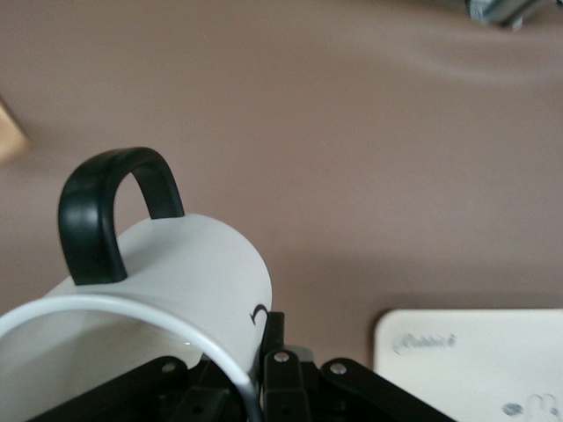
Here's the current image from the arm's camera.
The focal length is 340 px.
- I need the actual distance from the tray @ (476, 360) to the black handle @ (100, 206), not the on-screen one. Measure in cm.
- Approx. 52.6 cm.
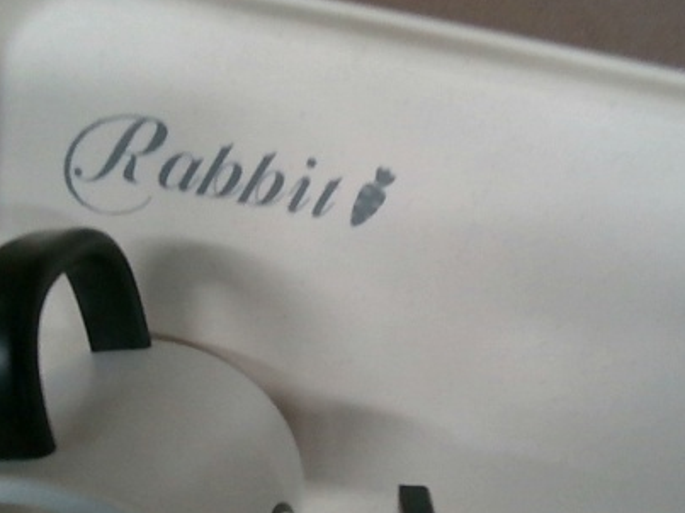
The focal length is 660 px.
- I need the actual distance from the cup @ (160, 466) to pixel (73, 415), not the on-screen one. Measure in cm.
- Approx. 2.3 cm.
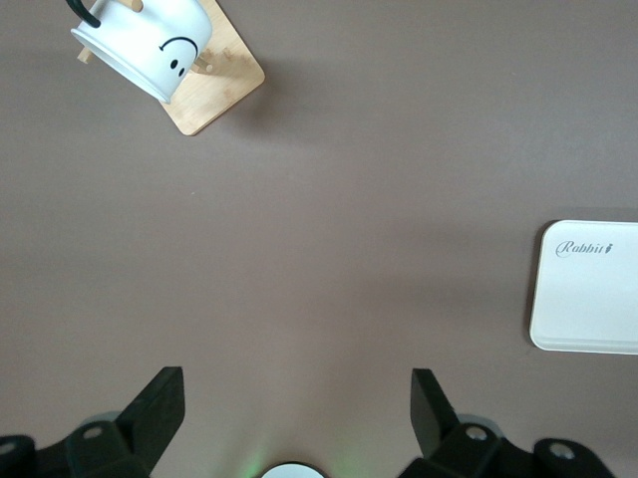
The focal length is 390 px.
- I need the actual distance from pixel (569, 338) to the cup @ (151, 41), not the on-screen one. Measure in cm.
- Approx. 72.9 cm.
